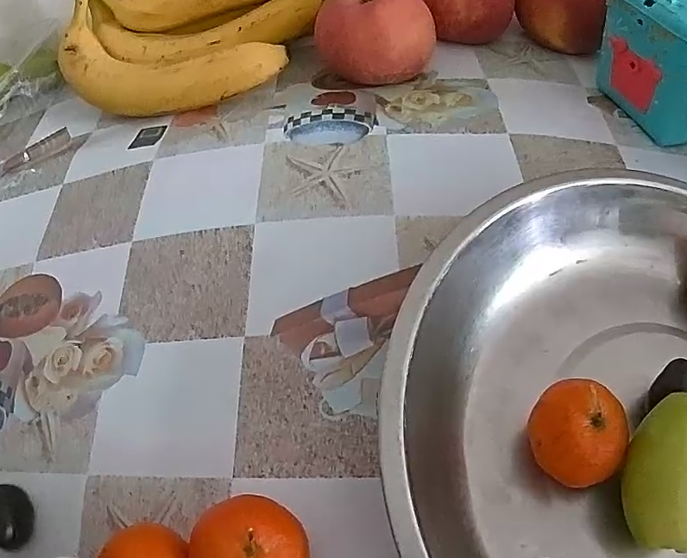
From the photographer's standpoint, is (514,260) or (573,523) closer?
(573,523)

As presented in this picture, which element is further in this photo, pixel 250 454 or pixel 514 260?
pixel 514 260

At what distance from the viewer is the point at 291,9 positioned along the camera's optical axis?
32.8cm

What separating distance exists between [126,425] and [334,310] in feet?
0.334

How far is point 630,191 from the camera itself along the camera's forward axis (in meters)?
0.214

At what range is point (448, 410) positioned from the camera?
184 mm

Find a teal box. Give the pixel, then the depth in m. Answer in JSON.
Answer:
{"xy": [677, 57], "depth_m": 0.227}

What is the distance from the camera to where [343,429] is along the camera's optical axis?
0.640 feet

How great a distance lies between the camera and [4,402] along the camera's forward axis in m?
0.221

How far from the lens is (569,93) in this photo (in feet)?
1.005

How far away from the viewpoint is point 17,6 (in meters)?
0.380

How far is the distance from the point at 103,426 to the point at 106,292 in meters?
0.073

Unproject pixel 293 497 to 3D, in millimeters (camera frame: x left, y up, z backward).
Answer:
(18, -79, -181)

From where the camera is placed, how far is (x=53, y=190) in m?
0.306

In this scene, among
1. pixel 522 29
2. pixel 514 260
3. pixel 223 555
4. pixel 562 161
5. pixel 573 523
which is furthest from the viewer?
pixel 522 29

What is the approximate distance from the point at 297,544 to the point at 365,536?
3.3cm

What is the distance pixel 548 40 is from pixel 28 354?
381 millimetres

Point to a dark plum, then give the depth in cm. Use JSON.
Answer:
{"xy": [677, 379], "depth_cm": 16.7}

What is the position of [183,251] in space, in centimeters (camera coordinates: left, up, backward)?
(7.8, 1.6, -25.5)
